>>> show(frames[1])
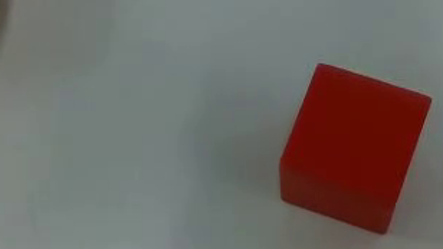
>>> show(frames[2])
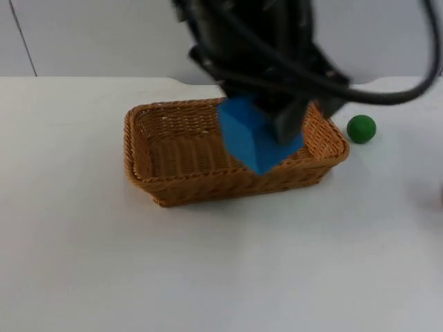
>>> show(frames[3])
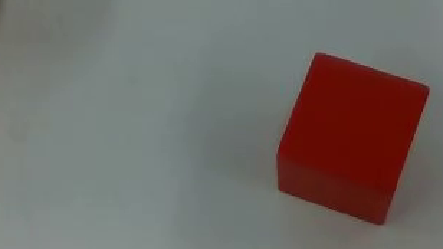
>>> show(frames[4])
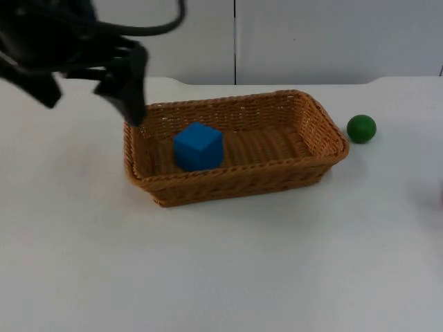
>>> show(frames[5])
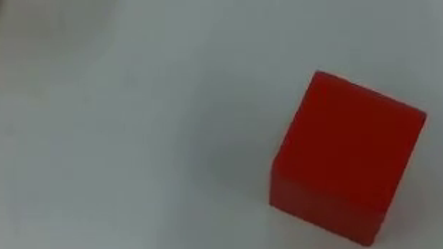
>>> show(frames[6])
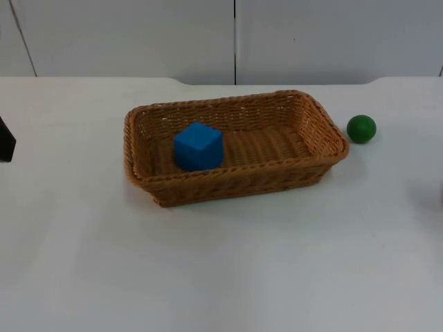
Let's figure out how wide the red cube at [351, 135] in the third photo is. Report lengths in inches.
Approx. 1.9 in
